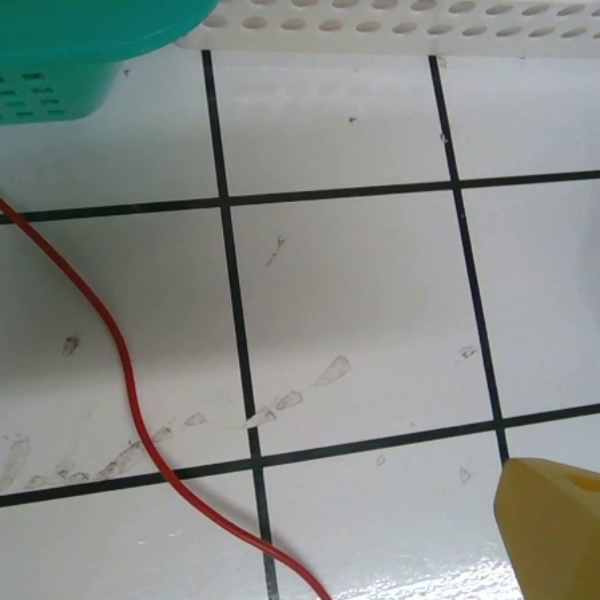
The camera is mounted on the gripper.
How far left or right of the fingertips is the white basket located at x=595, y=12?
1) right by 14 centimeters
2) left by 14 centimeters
1) right by 14 centimeters

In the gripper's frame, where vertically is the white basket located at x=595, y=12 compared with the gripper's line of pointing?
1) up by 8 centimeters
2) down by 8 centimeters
1) up by 8 centimeters

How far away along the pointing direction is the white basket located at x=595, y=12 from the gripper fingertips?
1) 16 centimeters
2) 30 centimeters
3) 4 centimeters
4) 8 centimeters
1) 16 centimeters

